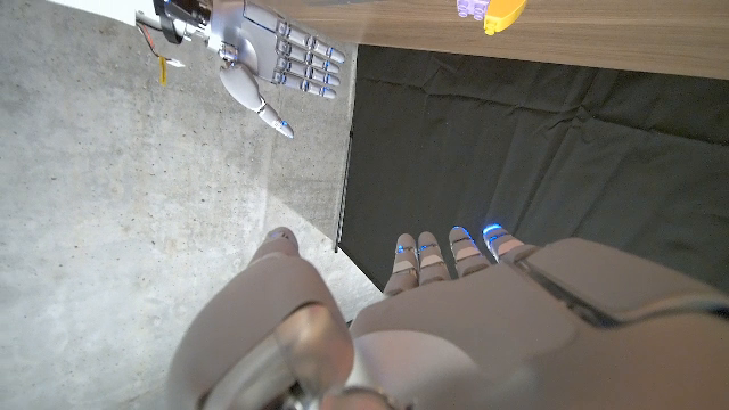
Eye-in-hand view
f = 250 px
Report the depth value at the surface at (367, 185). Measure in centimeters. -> about 109.8 cm
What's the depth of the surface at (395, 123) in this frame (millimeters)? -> about 910 mm
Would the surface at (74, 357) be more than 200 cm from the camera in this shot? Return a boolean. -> false
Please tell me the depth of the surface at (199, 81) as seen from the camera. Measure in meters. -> about 0.737 m
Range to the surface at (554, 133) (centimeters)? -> about 57.2 cm
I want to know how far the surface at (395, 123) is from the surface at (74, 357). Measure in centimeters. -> about 126.3 cm
